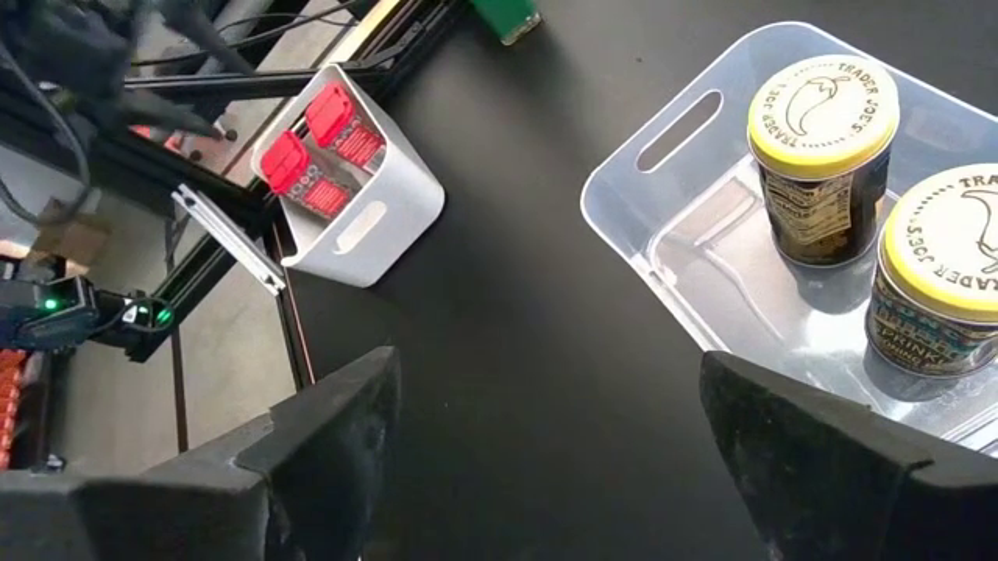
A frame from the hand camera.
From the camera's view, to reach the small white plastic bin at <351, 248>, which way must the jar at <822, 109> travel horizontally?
left
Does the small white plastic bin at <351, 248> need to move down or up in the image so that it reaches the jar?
up
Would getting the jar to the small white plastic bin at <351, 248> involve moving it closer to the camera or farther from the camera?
farther
